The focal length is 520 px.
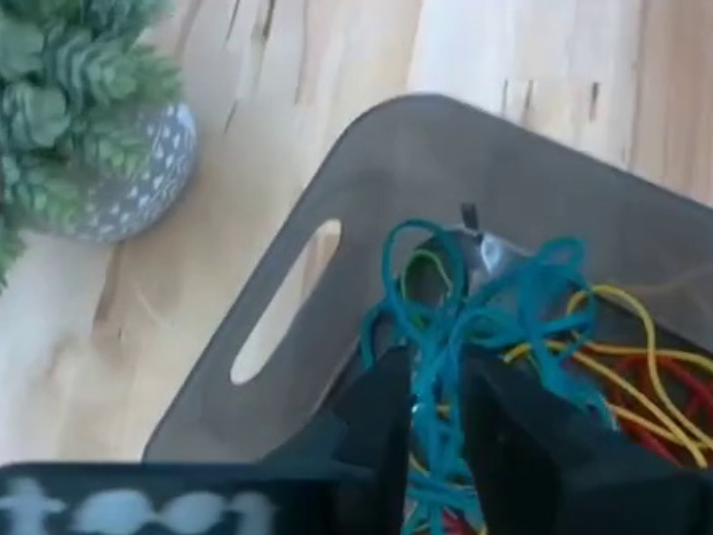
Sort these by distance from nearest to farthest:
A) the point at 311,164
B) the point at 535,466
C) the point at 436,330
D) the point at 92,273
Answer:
the point at 535,466 → the point at 436,330 → the point at 311,164 → the point at 92,273

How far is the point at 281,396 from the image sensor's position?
18.3 cm

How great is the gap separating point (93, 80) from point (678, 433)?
21.3 cm

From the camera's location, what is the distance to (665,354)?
0.169 m

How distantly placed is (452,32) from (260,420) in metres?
0.188

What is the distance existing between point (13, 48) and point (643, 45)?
8.90 inches

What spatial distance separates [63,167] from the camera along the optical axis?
177 millimetres

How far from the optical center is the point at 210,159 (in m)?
0.260

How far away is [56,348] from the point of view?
0.258m

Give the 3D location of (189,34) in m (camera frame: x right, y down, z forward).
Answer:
(-0.089, -0.125, 0.286)

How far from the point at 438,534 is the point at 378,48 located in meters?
0.210

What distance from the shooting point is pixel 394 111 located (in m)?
0.143

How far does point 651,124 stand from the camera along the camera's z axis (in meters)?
0.200

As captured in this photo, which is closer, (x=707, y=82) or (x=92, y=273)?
(x=707, y=82)

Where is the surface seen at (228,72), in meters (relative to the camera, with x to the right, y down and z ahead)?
(-0.065, -0.099, 0.271)

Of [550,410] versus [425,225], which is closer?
[550,410]

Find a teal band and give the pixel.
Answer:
(492, 311)

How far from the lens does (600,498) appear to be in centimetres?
4.9
